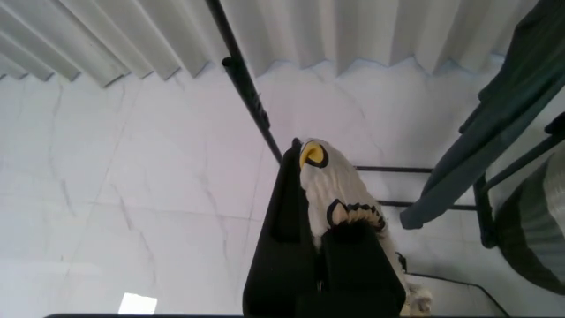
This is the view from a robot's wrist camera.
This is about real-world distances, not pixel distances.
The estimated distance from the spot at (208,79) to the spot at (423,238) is 1.28 m.
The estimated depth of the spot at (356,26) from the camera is 1.23 m.
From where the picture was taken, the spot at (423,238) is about 1.06 m away.
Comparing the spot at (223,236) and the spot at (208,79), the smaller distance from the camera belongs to the spot at (223,236).
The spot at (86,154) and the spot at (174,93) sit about 0.57 m from each other.
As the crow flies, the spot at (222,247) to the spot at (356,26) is 1.09 m.
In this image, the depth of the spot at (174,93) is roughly 1.57 m.
